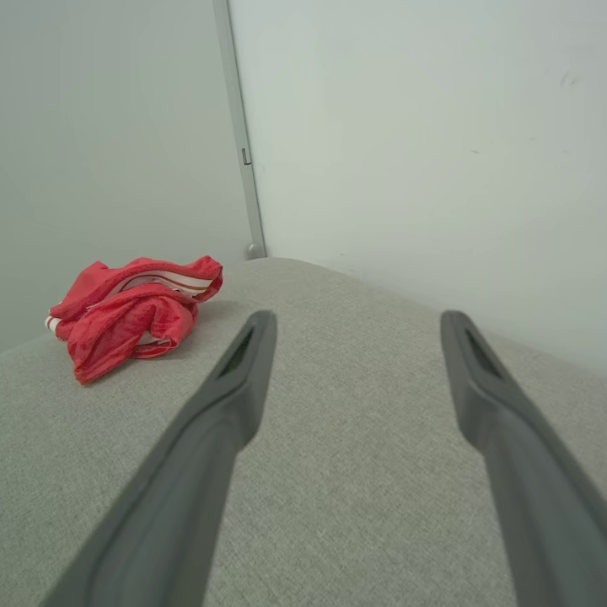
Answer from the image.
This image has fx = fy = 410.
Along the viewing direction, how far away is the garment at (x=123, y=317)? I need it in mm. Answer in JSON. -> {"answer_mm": 391}
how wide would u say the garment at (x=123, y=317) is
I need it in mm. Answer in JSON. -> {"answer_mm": 94}
